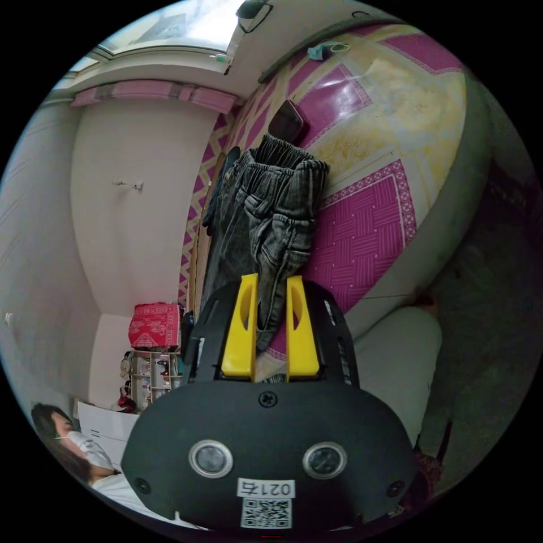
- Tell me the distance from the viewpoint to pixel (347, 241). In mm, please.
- ~153 mm.
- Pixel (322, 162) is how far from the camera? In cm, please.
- ~14.4 cm.
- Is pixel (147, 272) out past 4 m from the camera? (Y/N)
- N.
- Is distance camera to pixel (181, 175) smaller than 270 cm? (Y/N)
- Y.
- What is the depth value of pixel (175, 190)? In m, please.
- ~1.873 m.
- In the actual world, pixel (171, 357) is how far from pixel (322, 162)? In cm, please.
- ~414.4 cm.
